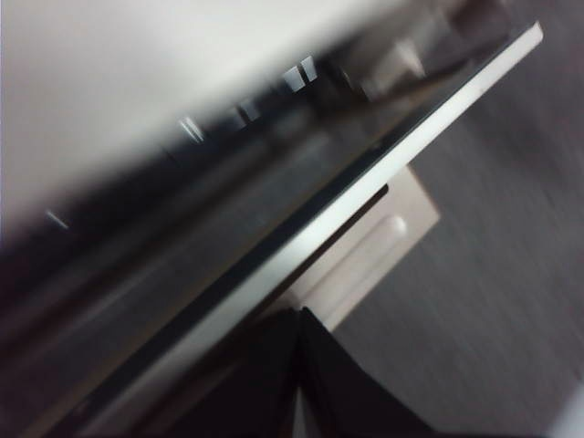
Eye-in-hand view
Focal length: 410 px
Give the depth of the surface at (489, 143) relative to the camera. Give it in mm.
About 388 mm
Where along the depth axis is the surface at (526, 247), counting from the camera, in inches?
About 14.4 in
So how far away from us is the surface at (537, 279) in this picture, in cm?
About 36.2 cm
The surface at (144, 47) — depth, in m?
About 0.135 m
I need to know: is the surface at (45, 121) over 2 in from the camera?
Yes
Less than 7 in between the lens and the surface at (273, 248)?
Yes
